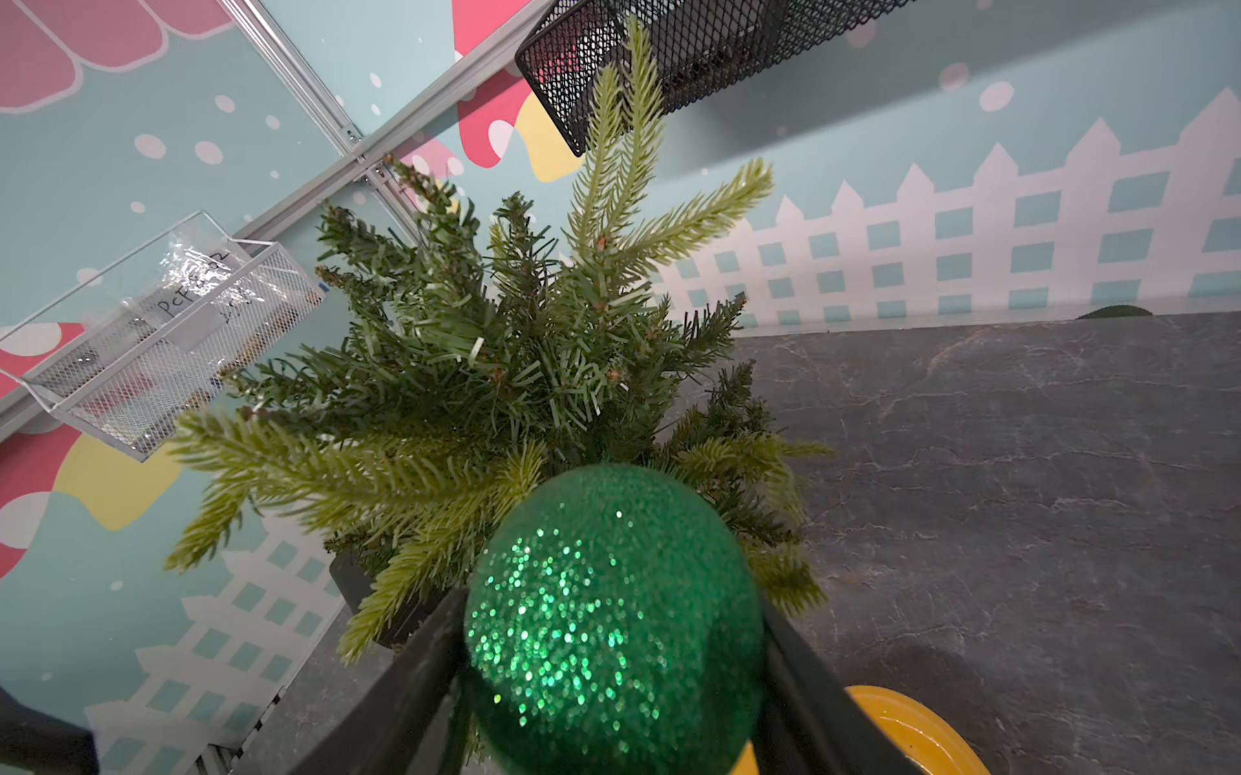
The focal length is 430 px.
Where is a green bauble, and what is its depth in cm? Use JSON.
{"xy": [614, 615], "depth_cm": 7.1}
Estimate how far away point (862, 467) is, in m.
0.41
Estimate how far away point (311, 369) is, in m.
0.16
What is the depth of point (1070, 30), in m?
0.32
